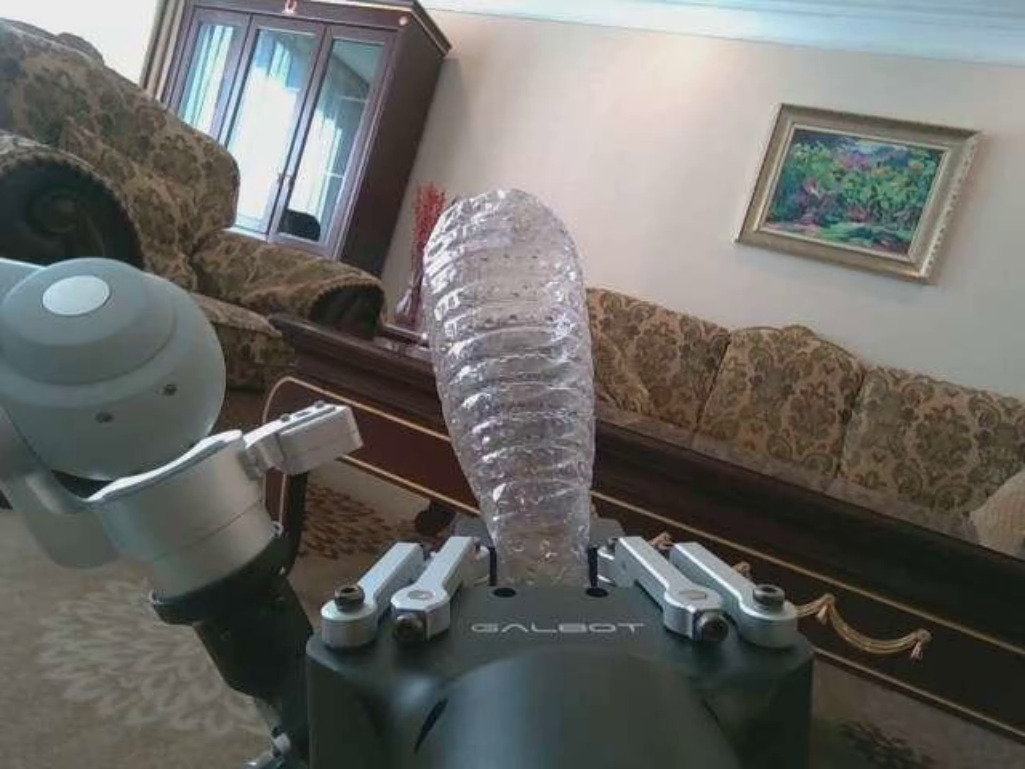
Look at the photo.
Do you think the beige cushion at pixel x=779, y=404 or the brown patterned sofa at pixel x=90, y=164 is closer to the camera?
the brown patterned sofa
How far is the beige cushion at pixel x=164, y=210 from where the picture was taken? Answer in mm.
1813 mm
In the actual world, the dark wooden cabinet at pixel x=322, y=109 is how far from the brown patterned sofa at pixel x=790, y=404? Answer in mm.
2745 mm
